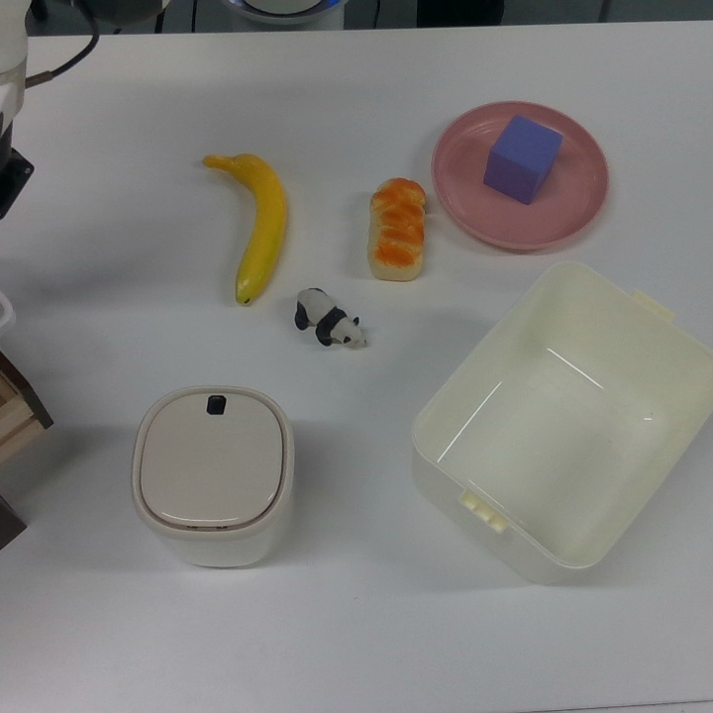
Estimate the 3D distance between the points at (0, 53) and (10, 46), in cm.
1.0
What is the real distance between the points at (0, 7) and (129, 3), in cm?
9.8
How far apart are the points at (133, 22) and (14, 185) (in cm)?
19.0
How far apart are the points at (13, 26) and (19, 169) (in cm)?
18.3
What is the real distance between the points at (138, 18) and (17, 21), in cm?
9.5
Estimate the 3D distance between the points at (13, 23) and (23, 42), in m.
0.030
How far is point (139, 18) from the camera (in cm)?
65.1
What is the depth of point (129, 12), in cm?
63.9
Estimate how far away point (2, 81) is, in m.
0.610
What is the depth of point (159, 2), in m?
0.644
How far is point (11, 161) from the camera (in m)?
0.742
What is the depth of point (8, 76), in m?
0.611
